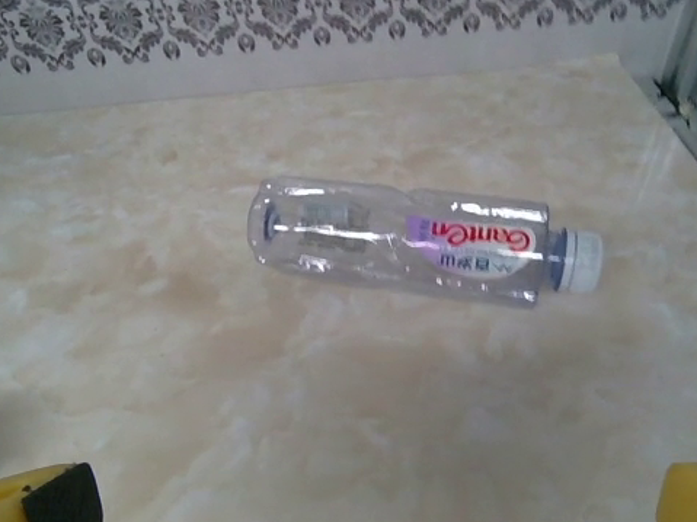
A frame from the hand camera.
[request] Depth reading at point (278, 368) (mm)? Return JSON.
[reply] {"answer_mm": 293}
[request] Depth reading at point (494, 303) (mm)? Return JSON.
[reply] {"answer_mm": 305}
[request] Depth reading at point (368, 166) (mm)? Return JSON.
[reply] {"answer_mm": 404}
